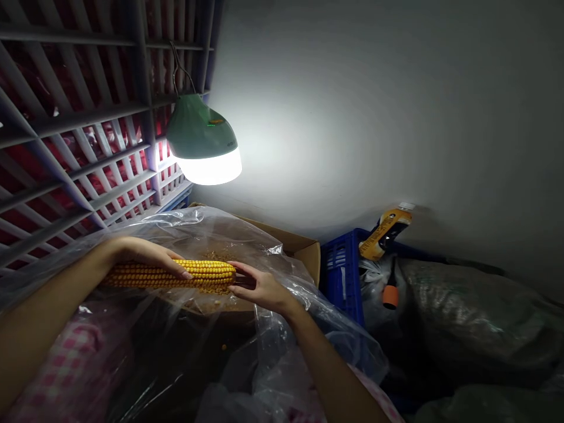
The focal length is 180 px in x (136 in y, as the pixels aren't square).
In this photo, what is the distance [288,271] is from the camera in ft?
1.792

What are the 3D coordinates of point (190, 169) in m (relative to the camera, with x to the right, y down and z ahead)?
(-0.150, -0.092, 0.286)

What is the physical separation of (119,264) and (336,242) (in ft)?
1.940

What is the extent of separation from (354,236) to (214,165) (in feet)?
1.585

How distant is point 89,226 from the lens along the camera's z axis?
21.6 centimetres

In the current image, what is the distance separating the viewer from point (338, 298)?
50.0cm

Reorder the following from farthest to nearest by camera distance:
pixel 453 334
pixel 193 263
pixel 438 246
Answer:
pixel 438 246
pixel 453 334
pixel 193 263

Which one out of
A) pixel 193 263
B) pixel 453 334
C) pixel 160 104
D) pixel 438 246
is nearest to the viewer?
pixel 160 104

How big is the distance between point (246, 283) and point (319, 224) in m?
0.390

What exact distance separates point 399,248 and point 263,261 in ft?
1.505

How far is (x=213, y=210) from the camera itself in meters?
0.389

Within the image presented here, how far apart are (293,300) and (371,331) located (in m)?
0.319

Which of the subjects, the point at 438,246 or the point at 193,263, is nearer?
the point at 193,263

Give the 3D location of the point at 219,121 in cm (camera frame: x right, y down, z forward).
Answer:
(-8.2, -15.7, 23.2)

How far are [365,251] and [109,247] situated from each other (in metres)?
0.563

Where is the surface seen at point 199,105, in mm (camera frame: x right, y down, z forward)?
(-101, -172, 214)

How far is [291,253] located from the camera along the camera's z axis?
745mm

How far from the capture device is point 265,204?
627mm

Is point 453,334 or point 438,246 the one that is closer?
point 453,334

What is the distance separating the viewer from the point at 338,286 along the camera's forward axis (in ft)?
1.733

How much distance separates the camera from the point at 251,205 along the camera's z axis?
63.8cm

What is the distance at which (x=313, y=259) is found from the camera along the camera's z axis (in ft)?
2.016
